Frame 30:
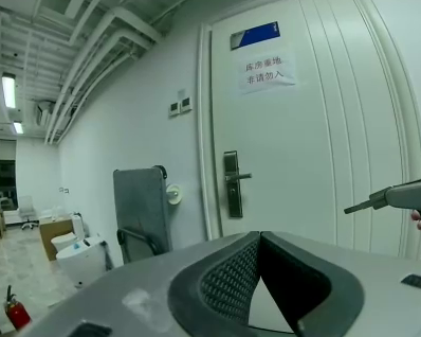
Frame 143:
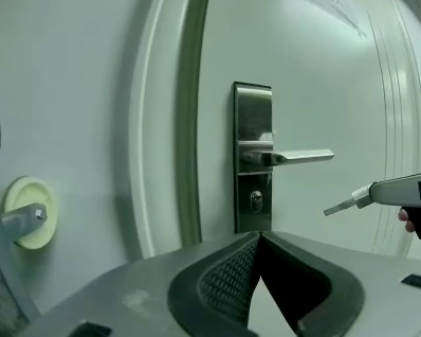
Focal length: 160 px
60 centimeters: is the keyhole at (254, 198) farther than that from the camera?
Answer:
nope
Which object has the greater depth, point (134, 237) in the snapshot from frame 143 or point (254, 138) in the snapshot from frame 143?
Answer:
Point (134, 237) in the snapshot from frame 143 is the more distant one.
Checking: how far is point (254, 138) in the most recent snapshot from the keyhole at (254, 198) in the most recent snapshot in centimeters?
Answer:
I'd say 10.3 centimeters.
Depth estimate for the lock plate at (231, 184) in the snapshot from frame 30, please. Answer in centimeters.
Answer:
That's 78.7 centimeters.
